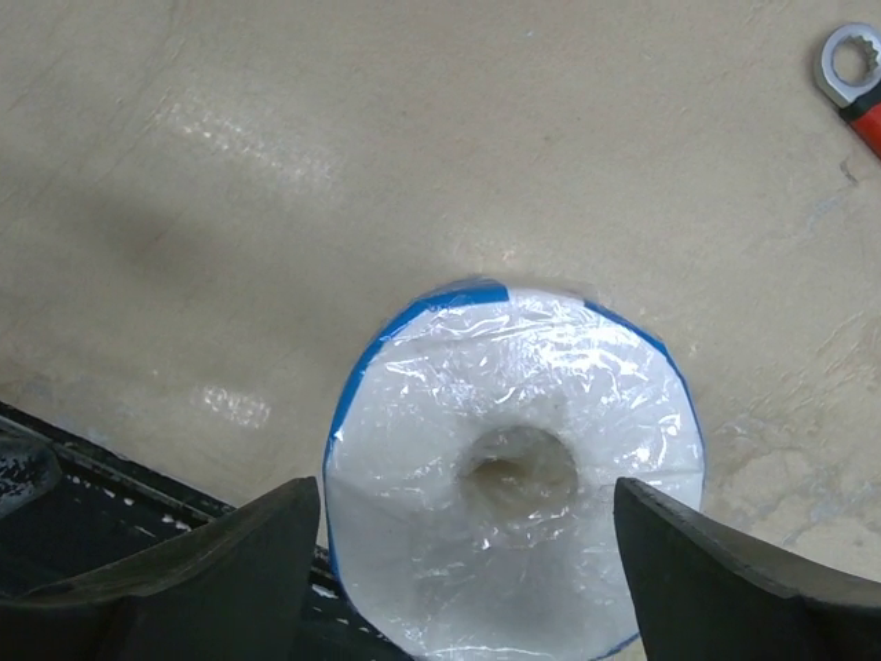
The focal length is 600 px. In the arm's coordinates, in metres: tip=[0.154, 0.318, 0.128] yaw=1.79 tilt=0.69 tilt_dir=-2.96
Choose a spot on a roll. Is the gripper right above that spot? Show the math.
Roll: pixel (514, 400)
Going straight down, the gripper lands at: (463, 472)
Gap right in the image ≈ 0.014 m
Gap up in the image ≈ 0.020 m
Image right, in the arm's axes = (cos(yaw), sin(yaw)) = (cos(1.79), sin(1.79)) = (-0.217, 0.976)
Image up, in the arm's axes = (-sin(yaw), cos(yaw)) = (-0.976, -0.217)
Move = gap right × image right + gap up × image up = 0.014 × (-0.217, 0.976) + 0.020 × (-0.976, -0.217) = (-0.023, 0.009) m
Goal = tip + move = (0.154, 0.318) + (-0.023, 0.009) = (0.131, 0.327) m
Distance to move = √((-0.023)² + 0.009²) = 0.025 m
Lined up (within 0.02 m)? 0.025 ≥ 0.02, so no
